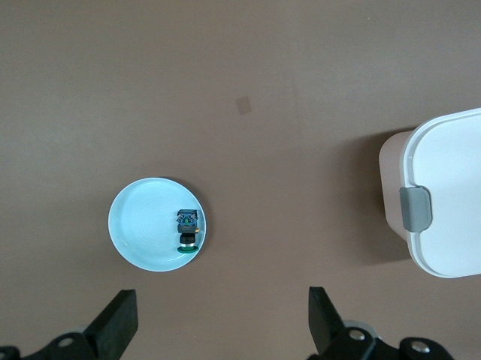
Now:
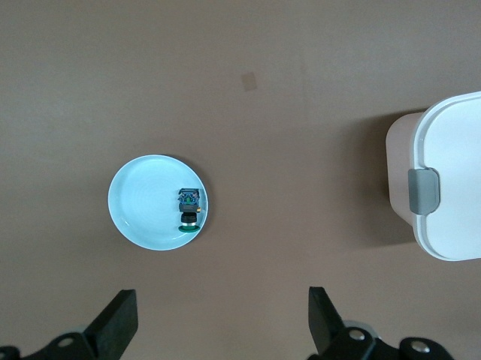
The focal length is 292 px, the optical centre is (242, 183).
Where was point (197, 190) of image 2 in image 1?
[195, 211]
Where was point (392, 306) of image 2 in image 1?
[395, 324]
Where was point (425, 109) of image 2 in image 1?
[413, 128]
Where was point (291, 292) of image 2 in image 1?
[292, 312]
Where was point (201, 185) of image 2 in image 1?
[198, 206]
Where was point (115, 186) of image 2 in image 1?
[115, 209]
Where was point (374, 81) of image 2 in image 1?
[365, 101]
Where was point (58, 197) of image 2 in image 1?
[59, 220]
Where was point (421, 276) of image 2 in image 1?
[422, 293]
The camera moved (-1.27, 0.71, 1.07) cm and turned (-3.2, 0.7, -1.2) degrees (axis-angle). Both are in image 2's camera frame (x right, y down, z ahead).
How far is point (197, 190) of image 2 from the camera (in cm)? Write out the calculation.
In image 1: (195, 211)
Lens distortion: small
With the camera's turn undone = (195, 211) rotated by (3.2, -0.7, 1.2) degrees = (191, 194)
Shift in x = 191 - 197 = -6 px, too small to triangulate
Estimated depth ≈ 53.2 cm
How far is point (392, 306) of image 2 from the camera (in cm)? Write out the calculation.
In image 1: (395, 324)
Lens distortion: small
With the camera's turn undone = (395, 324) rotated by (3.2, -0.7, 1.2) degrees = (384, 307)
Shift in x = 384 - 392 = -8 px, too small to triangulate
Estimated depth ≈ 60.0 cm
